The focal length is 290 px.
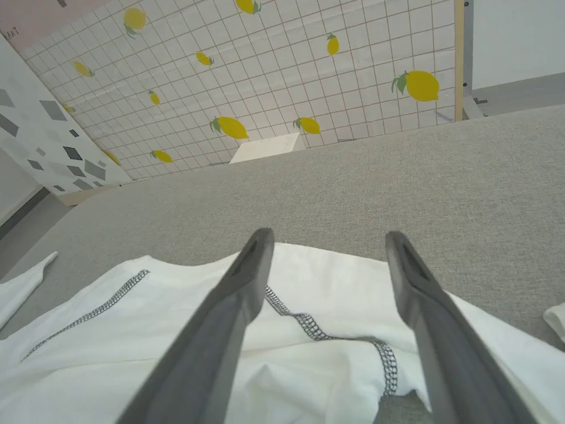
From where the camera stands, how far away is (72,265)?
1.224ft

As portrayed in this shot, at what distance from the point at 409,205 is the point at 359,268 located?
0.08 m

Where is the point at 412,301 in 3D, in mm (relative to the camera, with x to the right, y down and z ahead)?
(36, 25, 76)

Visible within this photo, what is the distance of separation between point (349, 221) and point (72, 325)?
0.25m

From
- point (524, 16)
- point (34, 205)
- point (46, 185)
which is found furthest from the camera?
point (34, 205)

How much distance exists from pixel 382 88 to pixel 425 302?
0.79 metres

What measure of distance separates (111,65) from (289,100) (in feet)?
1.80

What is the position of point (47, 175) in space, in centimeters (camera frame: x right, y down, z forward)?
(-104.7, -16.6, 141.1)

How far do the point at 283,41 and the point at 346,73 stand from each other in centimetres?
17.7

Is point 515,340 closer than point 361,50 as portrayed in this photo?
Yes

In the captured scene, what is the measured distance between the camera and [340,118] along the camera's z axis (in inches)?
33.01

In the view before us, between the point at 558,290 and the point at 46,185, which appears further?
the point at 46,185

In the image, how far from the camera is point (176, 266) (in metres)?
0.29

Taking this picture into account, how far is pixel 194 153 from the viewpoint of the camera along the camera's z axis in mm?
1097

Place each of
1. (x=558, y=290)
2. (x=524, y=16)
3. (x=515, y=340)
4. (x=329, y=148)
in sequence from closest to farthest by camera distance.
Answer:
(x=515, y=340)
(x=558, y=290)
(x=329, y=148)
(x=524, y=16)

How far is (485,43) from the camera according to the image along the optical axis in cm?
74.1

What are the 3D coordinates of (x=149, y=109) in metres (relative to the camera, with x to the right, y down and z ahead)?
(-0.429, -0.336, 1.002)

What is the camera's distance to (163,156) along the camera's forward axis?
1.15 metres

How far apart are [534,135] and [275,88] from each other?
698 mm

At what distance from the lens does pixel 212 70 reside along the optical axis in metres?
0.85

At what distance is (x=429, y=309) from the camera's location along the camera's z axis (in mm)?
70

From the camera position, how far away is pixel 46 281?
1.225ft
